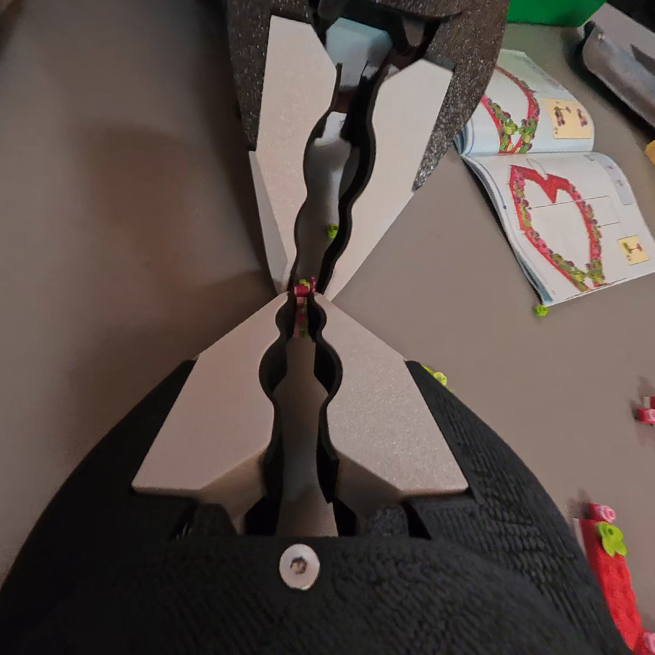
Is the open instruction booklet seen at (568, 222) nearer to the camera than the point at (405, 137), or the other way round? Answer in a sentence. -> For the point at (405, 137) versus the open instruction booklet seen at (568, 222), closer to the camera is the point at (405, 137).
What depth would a depth sensor at the camera report for the point at (482, 351)? Answer in a sentence. -> Judging by eye, the point at (482, 351) is 205 mm from the camera.
Tell me the distance from the viewpoint to the point at (323, 210). Answer in a sentence. -> Measured from the camera, the point at (323, 210) is 197 mm away.
Compute the depth of the point at (372, 150) in camera coordinates. Answer in a sentence. -> The depth at the point at (372, 150) is 133 mm.
Please determine whether the point at (28, 433) is closer to the camera than the point at (543, 22). -> yes
From the camera, how far is the point at (581, 26)? Answer in a sentence. -> The camera's distance to the point at (581, 26) comes out to 459 mm.
